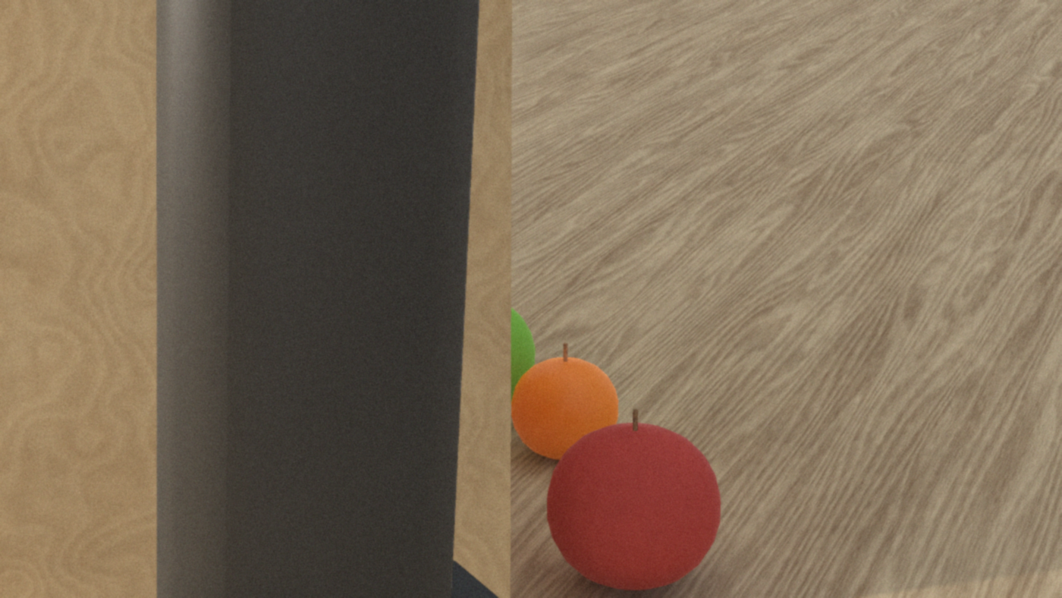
In the actual world, point 180,428 is how far from point 83,586, in inches?
Answer: 14.7 inches
Estimate how far point 733,417 lies from point 480,484 in the physical scene. Give it in inches.
Answer: approx 14.0 inches
I need to know which is nearer the camera, point 180,428 or point 480,484.
Answer: That's point 180,428.
How far does the camera sit from point 83,586, in inches?
Answer: Estimated at 33.8 inches.
So how far is point 361,347 from point 152,410, in inches?
Answer: It's about 14.7 inches.
Does point 361,347 or point 538,357 sit farther from the camera?
Answer: The farther one is point 538,357.
Let me know the depth of point 152,410. Give it in inches.
Answer: It's about 33.3 inches away.
How far is point 733,417 from where the picture was taken, in inches?
Answer: 47.9 inches, roughly.
